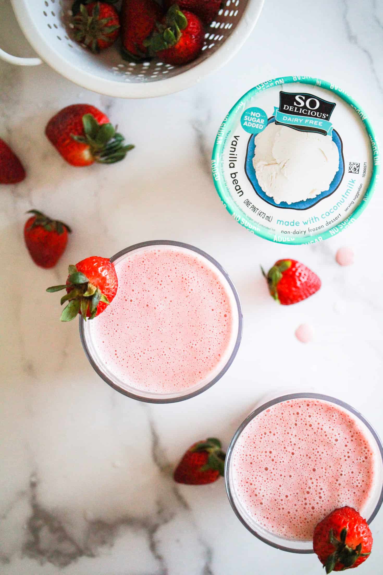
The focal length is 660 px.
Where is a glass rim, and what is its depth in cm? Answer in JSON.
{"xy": [226, 365], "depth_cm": 34.9}
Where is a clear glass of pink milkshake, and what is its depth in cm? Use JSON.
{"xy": [165, 323], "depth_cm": 34.5}
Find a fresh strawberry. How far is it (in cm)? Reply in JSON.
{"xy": [85, 136], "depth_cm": 36.1}
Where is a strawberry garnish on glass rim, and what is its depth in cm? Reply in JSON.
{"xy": [88, 288], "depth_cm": 32.2}
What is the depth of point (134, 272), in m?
0.346
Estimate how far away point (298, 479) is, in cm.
35.1
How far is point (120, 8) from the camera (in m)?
0.355
